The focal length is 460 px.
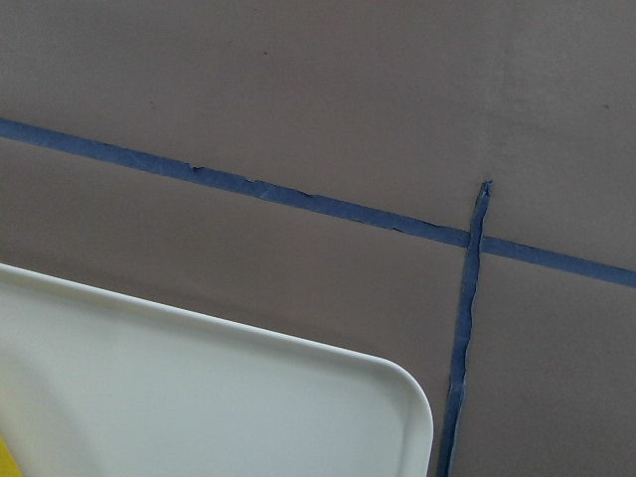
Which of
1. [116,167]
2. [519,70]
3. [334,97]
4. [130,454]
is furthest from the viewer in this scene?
[519,70]

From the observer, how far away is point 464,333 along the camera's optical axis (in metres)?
0.26

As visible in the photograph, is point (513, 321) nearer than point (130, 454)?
No

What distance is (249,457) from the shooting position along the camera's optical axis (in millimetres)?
228

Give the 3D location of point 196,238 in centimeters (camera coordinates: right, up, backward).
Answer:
(-6.5, 0.1, -24.4)

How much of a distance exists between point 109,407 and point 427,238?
187 mm

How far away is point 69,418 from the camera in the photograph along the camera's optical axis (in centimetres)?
21.9

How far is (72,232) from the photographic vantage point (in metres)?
0.23

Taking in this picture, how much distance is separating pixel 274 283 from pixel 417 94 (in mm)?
143

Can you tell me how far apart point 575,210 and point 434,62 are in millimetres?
126

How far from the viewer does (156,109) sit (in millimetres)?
254

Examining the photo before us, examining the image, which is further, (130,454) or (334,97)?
(334,97)

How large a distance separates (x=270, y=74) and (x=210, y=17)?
0.05m

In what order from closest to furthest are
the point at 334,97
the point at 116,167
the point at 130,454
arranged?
1. the point at 130,454
2. the point at 116,167
3. the point at 334,97

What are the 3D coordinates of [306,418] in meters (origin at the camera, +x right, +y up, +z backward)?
(-0.006, -0.090, -0.235)

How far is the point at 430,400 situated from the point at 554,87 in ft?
0.69

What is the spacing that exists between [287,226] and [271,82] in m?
0.09

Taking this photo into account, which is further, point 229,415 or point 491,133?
point 491,133

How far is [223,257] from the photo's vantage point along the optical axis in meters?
0.24

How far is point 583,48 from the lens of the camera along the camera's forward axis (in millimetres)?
306

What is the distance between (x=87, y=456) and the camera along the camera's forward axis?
217 millimetres

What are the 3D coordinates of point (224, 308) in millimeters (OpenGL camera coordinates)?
(-49, -35, -240)

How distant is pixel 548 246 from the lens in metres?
0.28
